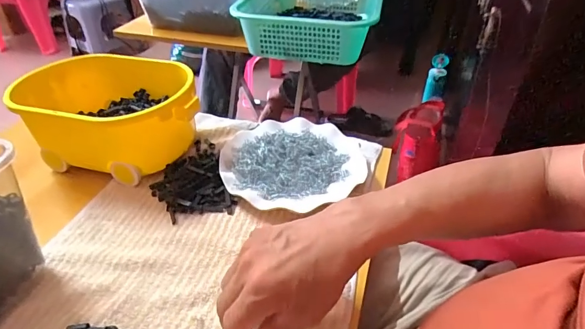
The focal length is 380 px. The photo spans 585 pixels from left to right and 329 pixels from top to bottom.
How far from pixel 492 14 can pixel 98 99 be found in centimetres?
71.9

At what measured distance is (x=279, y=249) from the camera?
0.295 meters

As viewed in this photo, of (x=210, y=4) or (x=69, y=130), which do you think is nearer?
(x=69, y=130)

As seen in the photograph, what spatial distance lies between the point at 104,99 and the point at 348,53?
46.3cm

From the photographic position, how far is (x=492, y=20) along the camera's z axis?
28.51 inches

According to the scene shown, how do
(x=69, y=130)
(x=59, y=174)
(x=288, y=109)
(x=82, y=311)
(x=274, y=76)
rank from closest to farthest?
(x=82, y=311)
(x=69, y=130)
(x=59, y=174)
(x=288, y=109)
(x=274, y=76)

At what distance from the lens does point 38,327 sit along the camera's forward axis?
34.4cm

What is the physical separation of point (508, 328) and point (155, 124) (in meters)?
0.394

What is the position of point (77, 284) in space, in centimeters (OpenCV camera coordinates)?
(-21.3, 11.9, 37.7)

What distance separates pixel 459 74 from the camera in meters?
1.466

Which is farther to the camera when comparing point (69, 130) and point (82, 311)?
point (69, 130)

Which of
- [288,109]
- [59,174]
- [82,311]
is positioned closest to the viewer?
[82,311]

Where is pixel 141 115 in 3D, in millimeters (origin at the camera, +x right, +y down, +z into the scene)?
(-170, -55, 428)

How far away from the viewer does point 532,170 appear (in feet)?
1.185

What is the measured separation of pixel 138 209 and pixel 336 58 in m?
0.511

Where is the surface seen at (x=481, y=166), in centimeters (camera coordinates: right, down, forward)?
(18.7, 0.2, 37.8)

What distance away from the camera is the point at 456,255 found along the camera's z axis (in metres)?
0.471

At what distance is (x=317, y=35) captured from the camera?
0.755 m

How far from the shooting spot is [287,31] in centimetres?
75.8

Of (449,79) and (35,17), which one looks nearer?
(449,79)

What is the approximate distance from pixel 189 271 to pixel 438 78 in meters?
1.340

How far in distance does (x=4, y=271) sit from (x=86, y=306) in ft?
0.253

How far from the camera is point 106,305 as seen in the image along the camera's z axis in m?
0.360
